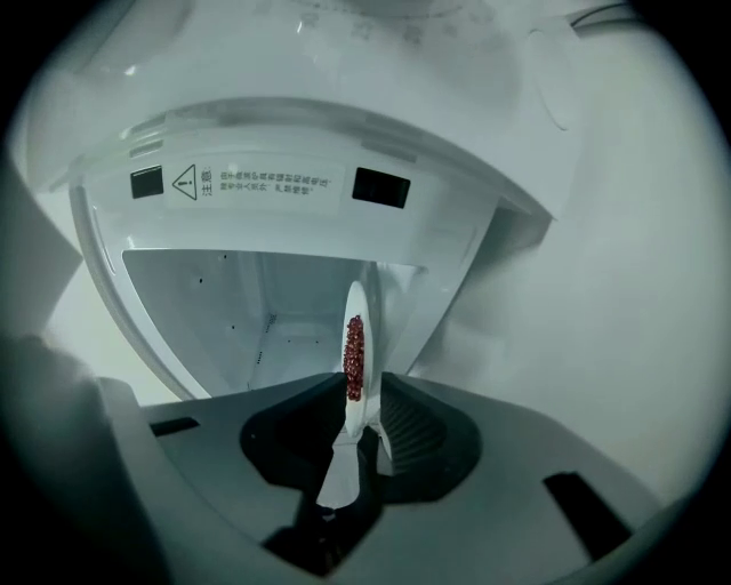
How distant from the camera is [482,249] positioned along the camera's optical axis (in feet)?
0.324

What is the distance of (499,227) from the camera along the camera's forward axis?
0.085 meters

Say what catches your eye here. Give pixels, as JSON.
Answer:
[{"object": "plate", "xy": [356, 307]}]

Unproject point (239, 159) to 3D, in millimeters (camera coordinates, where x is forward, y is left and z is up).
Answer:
(44, 44, 47)

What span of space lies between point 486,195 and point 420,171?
36 mm

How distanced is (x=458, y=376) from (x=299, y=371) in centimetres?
29.8

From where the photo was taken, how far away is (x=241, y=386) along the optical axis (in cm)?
21.2

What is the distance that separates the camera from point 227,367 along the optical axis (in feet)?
0.618

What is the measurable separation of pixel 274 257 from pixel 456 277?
29.9cm

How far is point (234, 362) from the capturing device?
0.691ft

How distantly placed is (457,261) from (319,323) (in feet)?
1.210

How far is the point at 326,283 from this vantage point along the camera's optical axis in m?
0.347

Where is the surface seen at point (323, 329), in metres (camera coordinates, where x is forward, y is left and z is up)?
(0.402, 0.098, -0.094)

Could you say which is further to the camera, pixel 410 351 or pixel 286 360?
pixel 286 360

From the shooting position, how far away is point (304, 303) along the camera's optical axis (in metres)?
0.375

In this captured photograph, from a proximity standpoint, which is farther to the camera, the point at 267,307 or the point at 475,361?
the point at 267,307

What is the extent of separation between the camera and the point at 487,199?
0.219ft

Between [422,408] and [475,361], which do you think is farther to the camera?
[475,361]
